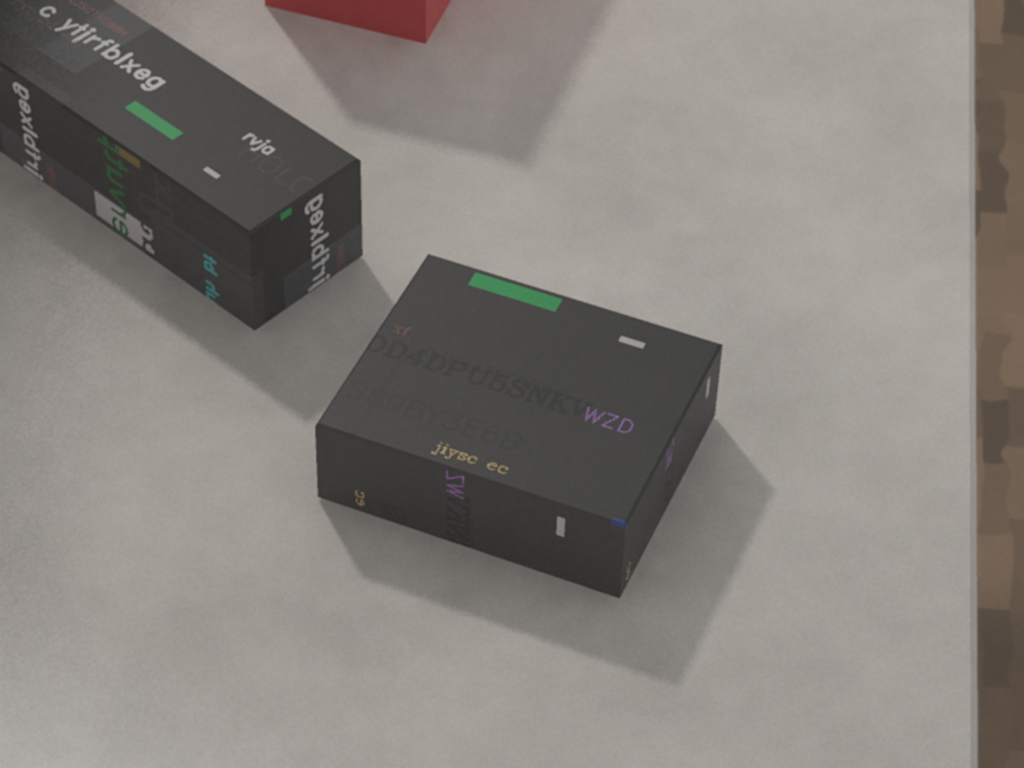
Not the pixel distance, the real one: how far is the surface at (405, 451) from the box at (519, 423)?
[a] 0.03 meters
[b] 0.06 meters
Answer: a
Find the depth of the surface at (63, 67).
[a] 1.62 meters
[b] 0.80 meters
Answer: b
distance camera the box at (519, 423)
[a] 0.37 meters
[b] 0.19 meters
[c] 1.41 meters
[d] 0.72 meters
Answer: d
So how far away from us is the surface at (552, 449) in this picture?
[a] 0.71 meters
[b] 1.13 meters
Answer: a
